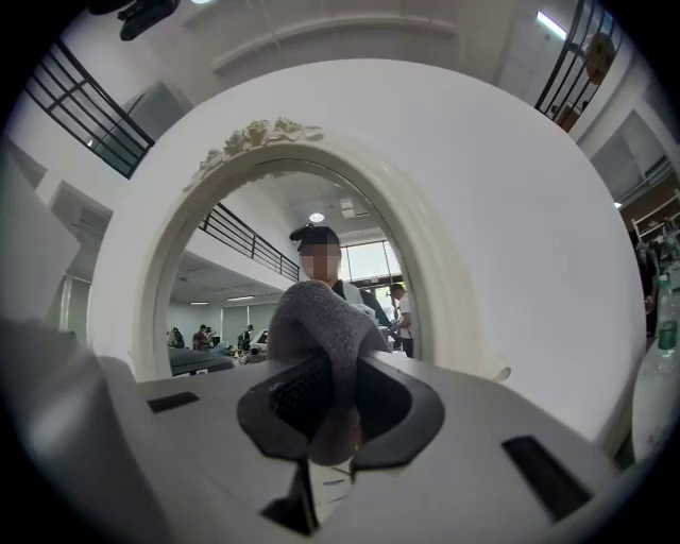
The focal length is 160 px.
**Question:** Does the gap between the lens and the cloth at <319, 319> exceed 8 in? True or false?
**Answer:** false

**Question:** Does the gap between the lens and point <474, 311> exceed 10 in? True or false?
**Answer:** false

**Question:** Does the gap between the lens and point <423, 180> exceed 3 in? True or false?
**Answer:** true

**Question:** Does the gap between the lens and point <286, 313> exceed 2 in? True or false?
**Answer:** true

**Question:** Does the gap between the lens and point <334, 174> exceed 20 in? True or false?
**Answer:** false

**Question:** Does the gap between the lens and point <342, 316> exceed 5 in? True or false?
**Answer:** false

